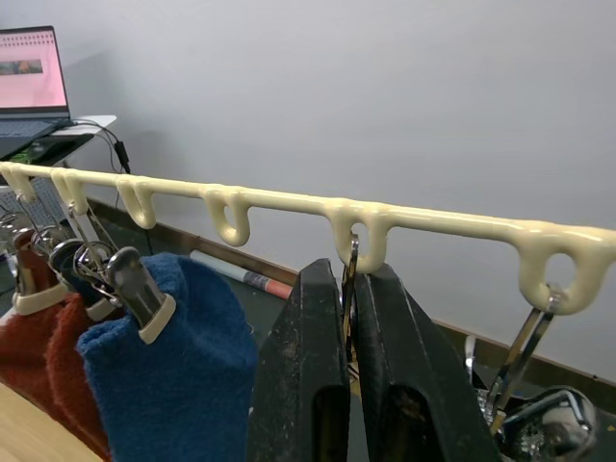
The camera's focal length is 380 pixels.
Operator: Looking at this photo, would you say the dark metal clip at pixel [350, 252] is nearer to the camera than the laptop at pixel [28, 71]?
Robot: Yes.
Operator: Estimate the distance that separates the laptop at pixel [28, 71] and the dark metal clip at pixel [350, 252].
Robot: 1197 mm.
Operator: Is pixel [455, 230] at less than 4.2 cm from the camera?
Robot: No.
